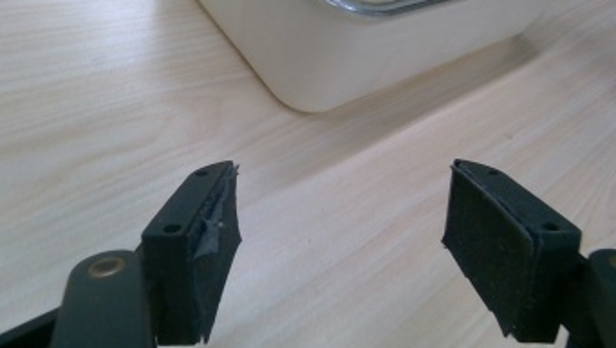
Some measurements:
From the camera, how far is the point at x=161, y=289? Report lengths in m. Its depth is about 0.071 metres.
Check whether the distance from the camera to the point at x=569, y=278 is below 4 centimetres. No.
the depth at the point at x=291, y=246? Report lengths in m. Depth: 0.183 metres.
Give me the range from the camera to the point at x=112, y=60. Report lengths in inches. 8.2 inches from the camera.
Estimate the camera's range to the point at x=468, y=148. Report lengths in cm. Close to 25.5 centimetres.
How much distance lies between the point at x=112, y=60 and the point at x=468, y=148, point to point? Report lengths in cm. Somewhere around 21.9 centimetres.
